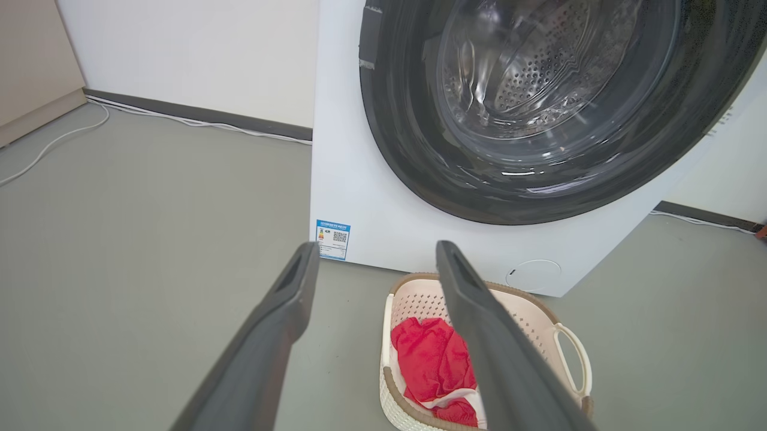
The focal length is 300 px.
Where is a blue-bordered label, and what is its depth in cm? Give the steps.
Location: (331, 231)
Endpoints: (316, 238), (347, 242)
Size in pixels = sqrt((347 - 316)**2 + (242 - 238)**2) = 31 px
Real size ~ 6.9 cm
Depth = focal length * real size / size in pixels = 300 * 6.9 / 31 = 66.8 cm
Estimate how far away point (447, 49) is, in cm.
39.1
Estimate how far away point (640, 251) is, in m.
1.063
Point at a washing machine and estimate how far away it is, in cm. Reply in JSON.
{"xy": [520, 115], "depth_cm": 46.6}
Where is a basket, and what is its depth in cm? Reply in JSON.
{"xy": [416, 298], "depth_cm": 55.9}
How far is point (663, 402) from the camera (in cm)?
62.9
